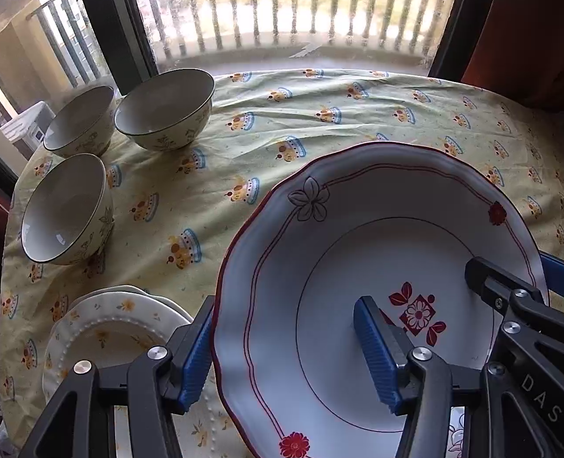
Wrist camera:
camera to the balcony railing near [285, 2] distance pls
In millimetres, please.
425 millimetres

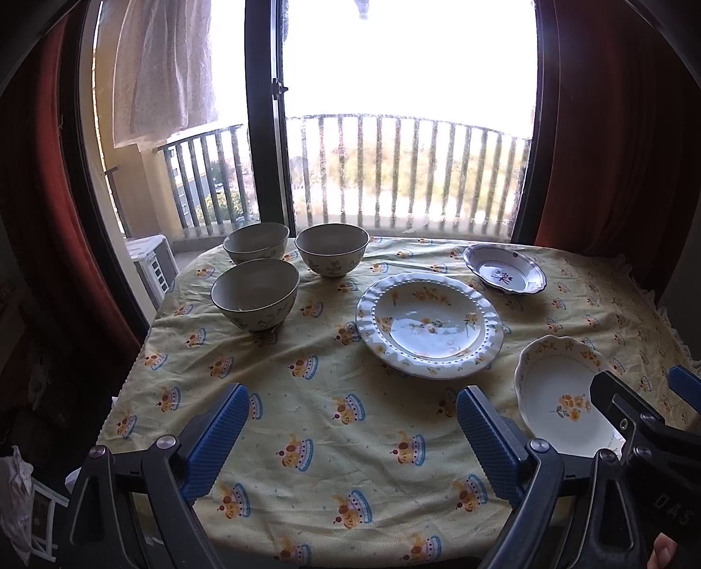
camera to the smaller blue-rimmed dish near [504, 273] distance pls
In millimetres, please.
493 millimetres

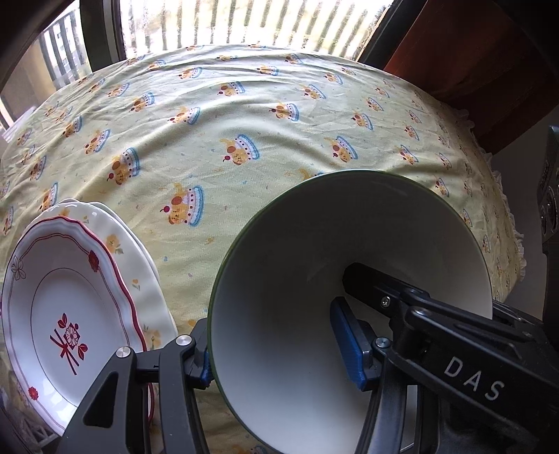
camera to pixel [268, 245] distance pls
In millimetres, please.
92 millimetres

